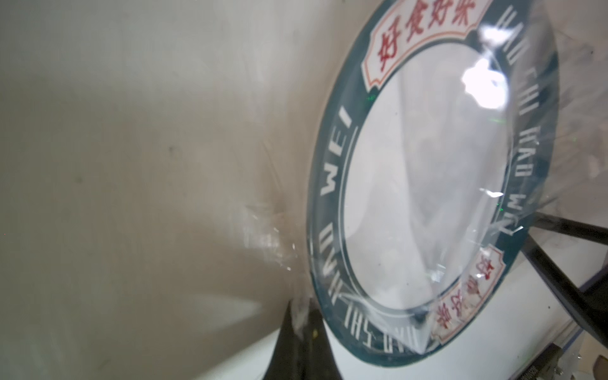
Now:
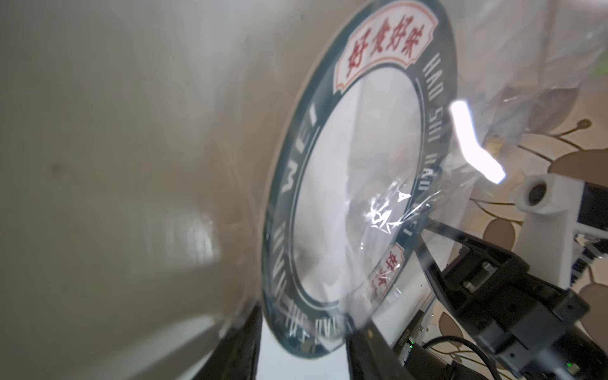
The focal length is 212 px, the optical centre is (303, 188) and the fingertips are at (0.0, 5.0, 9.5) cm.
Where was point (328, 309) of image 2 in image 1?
[400, 317]
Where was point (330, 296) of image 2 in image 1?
[402, 304]
